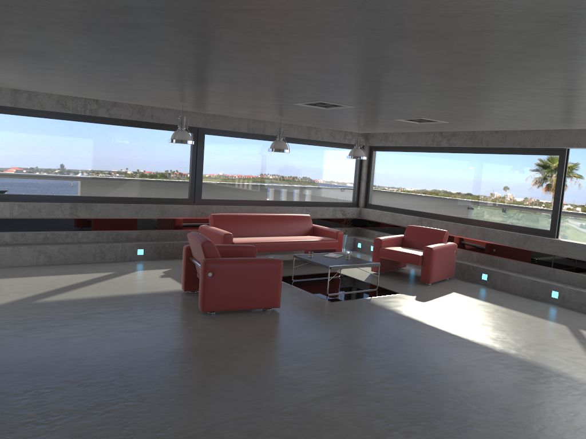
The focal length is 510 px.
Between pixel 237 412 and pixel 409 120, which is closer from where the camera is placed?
pixel 237 412

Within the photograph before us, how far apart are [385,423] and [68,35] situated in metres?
3.59

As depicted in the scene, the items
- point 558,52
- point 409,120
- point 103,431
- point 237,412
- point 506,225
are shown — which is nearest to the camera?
point 558,52

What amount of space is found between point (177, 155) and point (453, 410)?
7.11 m

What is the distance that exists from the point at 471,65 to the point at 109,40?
2.54 metres

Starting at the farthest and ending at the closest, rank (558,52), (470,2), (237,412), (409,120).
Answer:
1. (409,120)
2. (237,412)
3. (558,52)
4. (470,2)

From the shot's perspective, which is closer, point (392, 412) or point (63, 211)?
point (392, 412)

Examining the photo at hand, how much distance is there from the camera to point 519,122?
21.8 ft

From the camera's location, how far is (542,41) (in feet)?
9.21

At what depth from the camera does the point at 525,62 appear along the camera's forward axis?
3333 millimetres

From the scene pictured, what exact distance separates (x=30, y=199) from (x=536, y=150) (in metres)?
8.53

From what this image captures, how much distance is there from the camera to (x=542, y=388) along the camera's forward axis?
4639 mm

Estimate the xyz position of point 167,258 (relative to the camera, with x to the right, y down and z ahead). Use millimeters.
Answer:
(-2299, 707, 9288)

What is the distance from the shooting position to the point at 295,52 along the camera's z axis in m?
3.53

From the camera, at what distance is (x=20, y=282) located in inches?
275

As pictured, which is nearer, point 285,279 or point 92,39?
point 92,39

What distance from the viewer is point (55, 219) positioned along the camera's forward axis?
844cm

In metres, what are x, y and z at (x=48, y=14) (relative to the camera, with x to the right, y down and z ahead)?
(-1.43, -1.21, 2.97)

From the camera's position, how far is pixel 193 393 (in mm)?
4043

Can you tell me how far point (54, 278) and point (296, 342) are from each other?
4.03 metres

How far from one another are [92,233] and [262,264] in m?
3.98

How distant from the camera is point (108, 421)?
3531 millimetres

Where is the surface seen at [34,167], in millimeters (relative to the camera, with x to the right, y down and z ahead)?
(-4229, -855, 8288)
